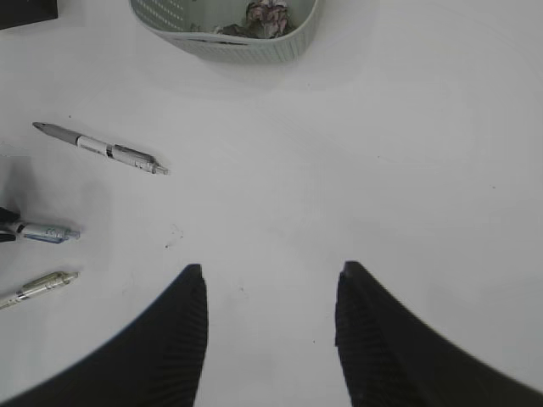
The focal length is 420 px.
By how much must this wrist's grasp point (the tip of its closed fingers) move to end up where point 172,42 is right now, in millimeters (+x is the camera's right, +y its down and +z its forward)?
(-80, -143, 219)

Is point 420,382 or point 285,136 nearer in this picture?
point 420,382

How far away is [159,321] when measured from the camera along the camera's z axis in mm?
86

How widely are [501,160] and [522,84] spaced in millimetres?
68

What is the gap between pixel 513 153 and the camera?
14.26 inches

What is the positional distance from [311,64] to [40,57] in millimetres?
286

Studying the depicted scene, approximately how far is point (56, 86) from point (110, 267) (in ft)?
0.646

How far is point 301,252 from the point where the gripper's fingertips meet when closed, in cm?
27.0

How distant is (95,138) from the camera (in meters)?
0.427

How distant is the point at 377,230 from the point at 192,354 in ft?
0.986

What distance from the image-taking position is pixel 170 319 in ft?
0.285

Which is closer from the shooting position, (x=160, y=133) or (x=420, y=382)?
(x=420, y=382)

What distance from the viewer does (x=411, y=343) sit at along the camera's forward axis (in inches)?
3.04

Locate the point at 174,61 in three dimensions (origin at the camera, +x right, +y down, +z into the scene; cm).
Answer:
(-9.8, -12.6, 41.6)

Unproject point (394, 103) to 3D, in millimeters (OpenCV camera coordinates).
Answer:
(110, -76, 380)

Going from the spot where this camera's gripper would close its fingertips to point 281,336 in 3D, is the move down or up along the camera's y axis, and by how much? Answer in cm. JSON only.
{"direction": "down", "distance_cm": 11.2}

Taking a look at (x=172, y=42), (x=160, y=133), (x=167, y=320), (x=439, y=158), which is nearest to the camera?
(x=167, y=320)

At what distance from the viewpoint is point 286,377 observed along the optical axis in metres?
0.385

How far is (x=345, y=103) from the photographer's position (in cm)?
38.7

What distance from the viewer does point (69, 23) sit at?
438 millimetres

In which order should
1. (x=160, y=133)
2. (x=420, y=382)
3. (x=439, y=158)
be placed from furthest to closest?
1. (x=160, y=133)
2. (x=439, y=158)
3. (x=420, y=382)

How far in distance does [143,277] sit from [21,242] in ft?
0.455

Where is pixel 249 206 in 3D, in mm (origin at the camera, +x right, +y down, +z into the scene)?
(-22, 18, 397)

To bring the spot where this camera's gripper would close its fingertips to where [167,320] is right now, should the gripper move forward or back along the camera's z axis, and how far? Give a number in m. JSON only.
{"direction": "back", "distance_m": 0.035}

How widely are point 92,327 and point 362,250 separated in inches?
10.87

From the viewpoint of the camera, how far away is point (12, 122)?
44.3cm

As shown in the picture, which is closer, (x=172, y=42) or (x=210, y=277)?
(x=172, y=42)
